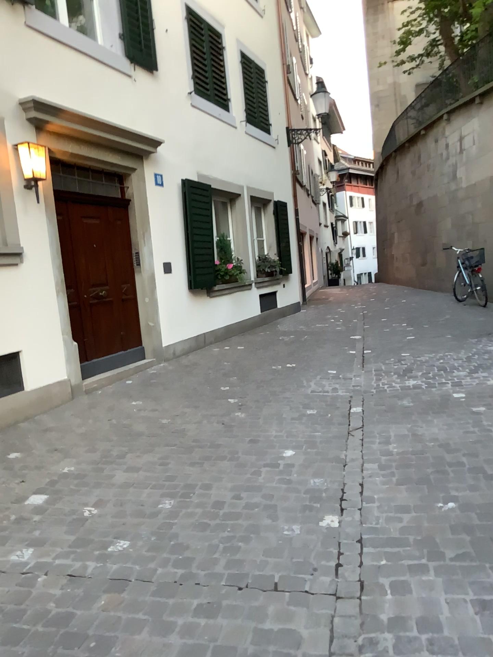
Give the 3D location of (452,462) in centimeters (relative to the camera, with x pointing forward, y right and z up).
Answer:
(319, 121, -82)

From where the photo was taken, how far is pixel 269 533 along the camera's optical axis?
2598 mm

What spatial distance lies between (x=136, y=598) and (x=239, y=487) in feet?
3.46

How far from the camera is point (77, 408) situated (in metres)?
4.91

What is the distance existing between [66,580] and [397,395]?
3.16 m

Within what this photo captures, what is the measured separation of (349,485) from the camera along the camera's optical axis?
3066 mm

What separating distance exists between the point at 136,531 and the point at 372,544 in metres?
1.14

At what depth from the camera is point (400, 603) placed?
202 centimetres

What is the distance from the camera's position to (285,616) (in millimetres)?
2016

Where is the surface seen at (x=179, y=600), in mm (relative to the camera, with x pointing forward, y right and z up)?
(2129, -256, -1091)

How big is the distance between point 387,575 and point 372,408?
89.6 inches

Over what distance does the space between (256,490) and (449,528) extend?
41.4 inches

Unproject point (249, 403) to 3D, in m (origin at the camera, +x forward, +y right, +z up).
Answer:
(4.82, 0.03, -0.72)

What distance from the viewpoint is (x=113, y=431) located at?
13.8 ft

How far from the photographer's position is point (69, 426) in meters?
4.39

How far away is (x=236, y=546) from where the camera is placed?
2494mm

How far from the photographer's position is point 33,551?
8.40 ft
